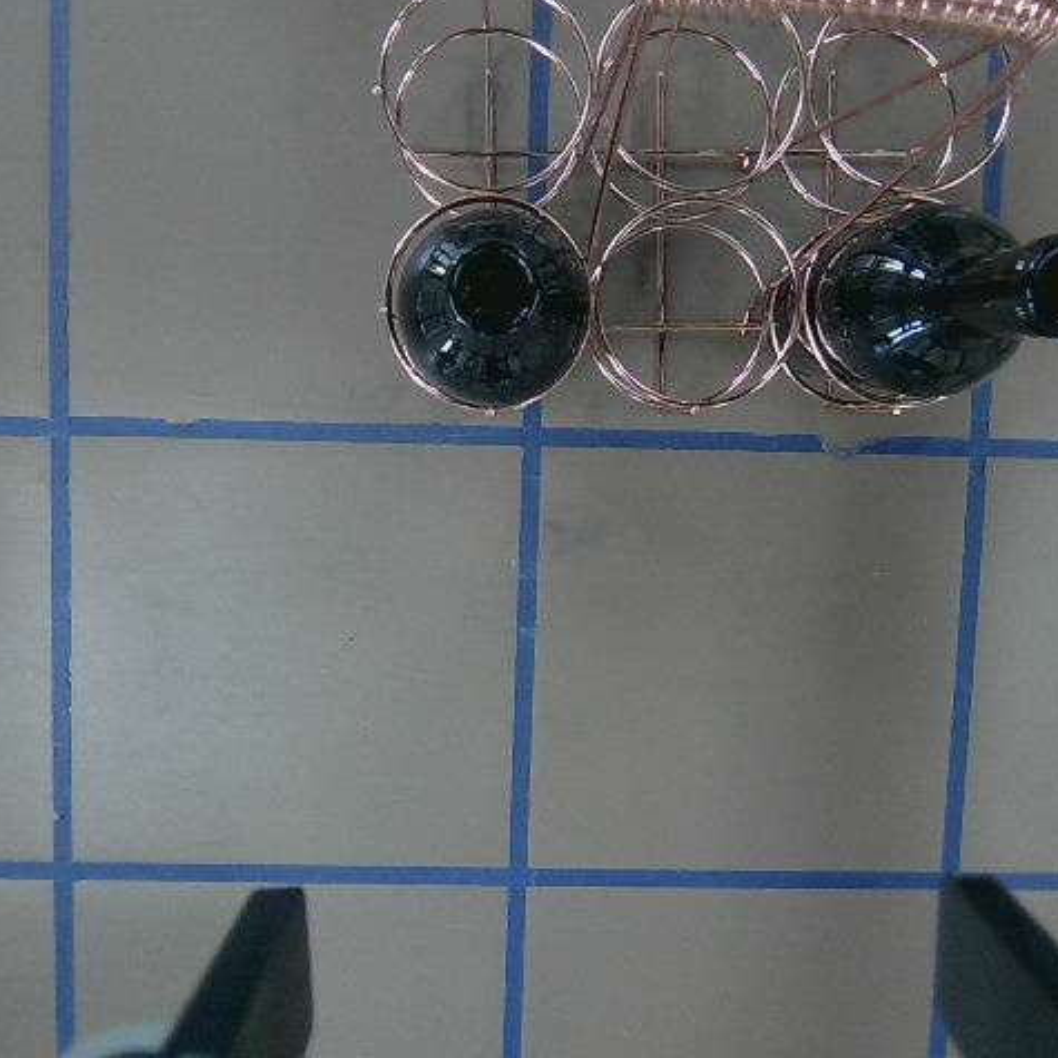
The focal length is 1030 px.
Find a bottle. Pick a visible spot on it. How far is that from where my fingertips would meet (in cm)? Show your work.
Where the fingertips would meet: at (617, 903), depth ~ 16.0 cm
Bottle: at (927, 295), depth ~ 35.5 cm
Forward = object depth - fingertip depth = 35.5 - 16.0 = 19.5 cm
Right of the fingertips ~ 12.0 cm
Down from the fingertips ~ -13.7 cm
Total distance = sqrt(forward**2 + right**2 + down**2) = sqrt(19.5**2 + 12.0**2 + (-13.7)**2) = 26.7 cm
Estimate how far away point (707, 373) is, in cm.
53.8
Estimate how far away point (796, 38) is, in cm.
51.4
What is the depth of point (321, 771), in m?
0.55
